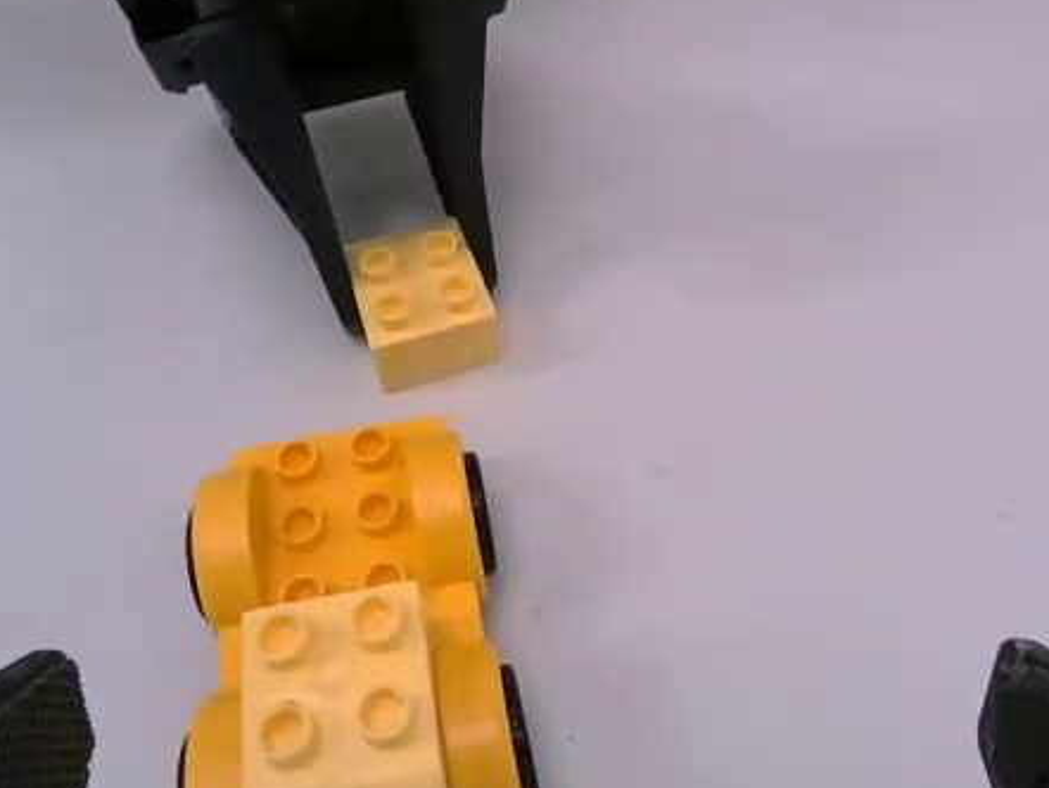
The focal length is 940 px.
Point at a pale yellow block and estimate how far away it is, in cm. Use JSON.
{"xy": [345, 784], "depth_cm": 14.6}
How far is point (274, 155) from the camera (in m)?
0.226
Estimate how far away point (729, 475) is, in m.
0.223
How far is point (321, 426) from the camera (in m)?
0.236
